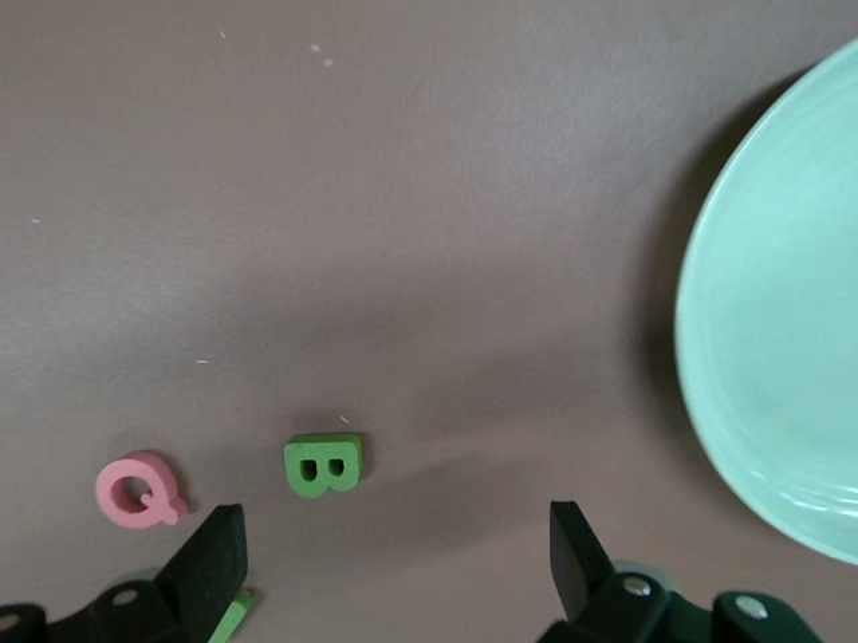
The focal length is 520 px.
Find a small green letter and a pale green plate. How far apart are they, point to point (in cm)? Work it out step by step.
Small green letter: pixel (323, 461), depth ≈ 21.6 cm
Pale green plate: pixel (767, 307), depth ≈ 19.9 cm
Offset in the image plane ≈ 18.6 cm
Depth offset = 21.6 - 19.9 = 1.7 cm
Straight-line distance = sqrt(offset in the image plane^2 + depth offset^2) = sqrt(18.6^2 + 1.7^2) = 18.7 cm
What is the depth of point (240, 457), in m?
0.226
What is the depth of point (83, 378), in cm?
22.2
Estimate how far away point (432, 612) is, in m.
0.235
